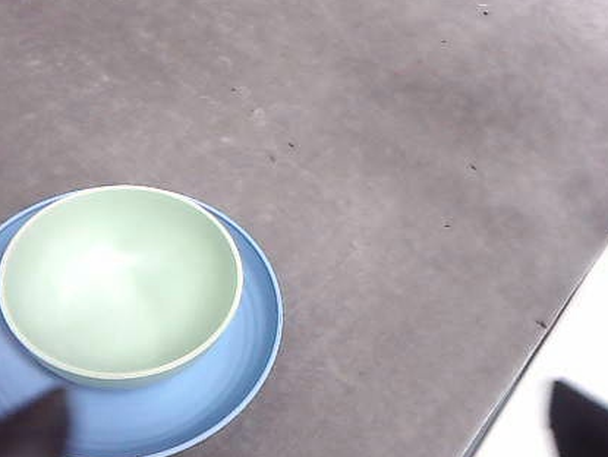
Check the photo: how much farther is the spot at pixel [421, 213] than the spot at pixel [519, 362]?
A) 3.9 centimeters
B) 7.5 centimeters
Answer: B)
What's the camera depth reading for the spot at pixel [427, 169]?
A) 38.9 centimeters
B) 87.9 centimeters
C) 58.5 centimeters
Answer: C)
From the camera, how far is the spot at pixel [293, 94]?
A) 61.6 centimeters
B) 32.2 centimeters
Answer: A)
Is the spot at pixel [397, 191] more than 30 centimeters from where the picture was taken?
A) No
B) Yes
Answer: B)
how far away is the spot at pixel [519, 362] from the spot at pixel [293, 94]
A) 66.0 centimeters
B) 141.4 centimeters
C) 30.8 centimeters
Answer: C)
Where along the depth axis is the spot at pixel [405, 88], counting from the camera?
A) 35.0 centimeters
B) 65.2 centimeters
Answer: B)
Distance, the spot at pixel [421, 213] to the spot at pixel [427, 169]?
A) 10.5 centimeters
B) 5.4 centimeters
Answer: B)
